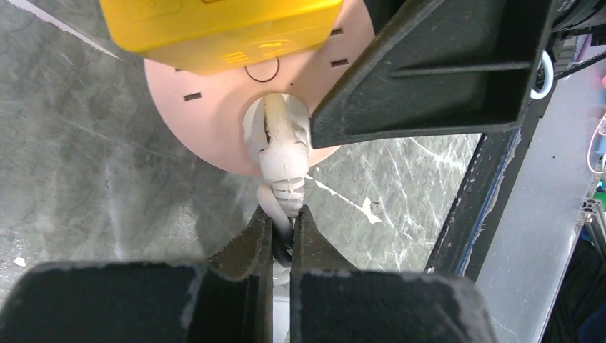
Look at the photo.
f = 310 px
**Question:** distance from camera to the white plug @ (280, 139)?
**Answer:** roughly 12 centimeters

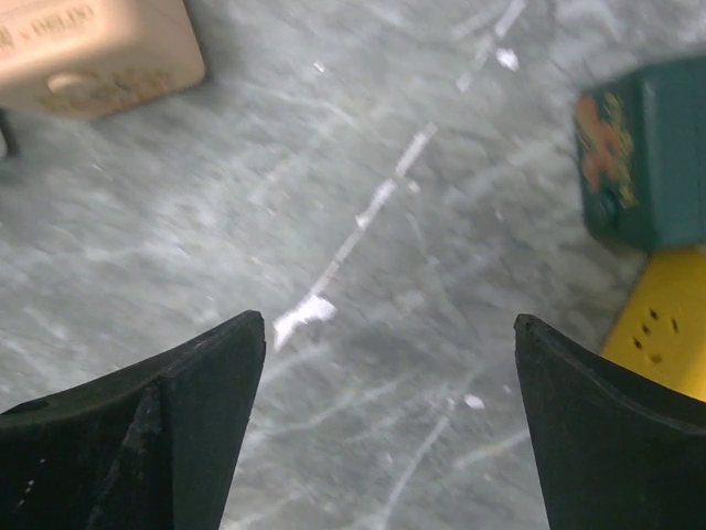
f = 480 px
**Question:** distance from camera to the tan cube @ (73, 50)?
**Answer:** roughly 14 centimeters

